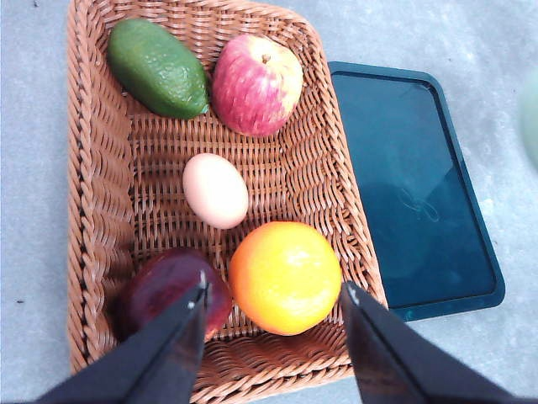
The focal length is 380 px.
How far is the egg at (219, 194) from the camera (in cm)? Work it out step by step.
Actual span ~ 5.8 cm
Edge pixels: (187, 162), (243, 218)
Apparent span = sqrt((243 - 187)**2 + (218 - 162)**2) = 79 px
Depth = focal length * actual span / apparent span = 380 * 5.8 / 79 = 27.9 cm
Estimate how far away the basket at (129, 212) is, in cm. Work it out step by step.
Actual span ~ 20.0 cm
Edge pixels: (69, 186), (341, 127)
Apparent span = sqrt((341 - 69)**2 + (186 - 127)**2) = 278 px
Depth = focal length * actual span / apparent span = 380 * 20.0 / 278 = 27.3 cm
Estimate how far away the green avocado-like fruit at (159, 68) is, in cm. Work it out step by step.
Actual span ~ 5.5 cm
Edge pixels: (133, 95), (183, 45)
Apparent span = sqrt((183 - 133)**2 + (95 - 45)**2) = 71 px
Depth = focal length * actual span / apparent span = 380 * 5.5 / 71 = 29.4 cm
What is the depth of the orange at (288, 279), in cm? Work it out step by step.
Actual span ~ 7.3 cm
Edge pixels: (246, 237), (324, 315)
Apparent span = sqrt((324 - 246)**2 + (315 - 237)**2) = 110 px
Depth = focal length * actual span / apparent span = 380 * 7.3 / 110 = 25.2 cm
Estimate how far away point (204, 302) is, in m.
0.113
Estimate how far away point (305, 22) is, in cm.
33.6
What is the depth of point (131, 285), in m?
0.223
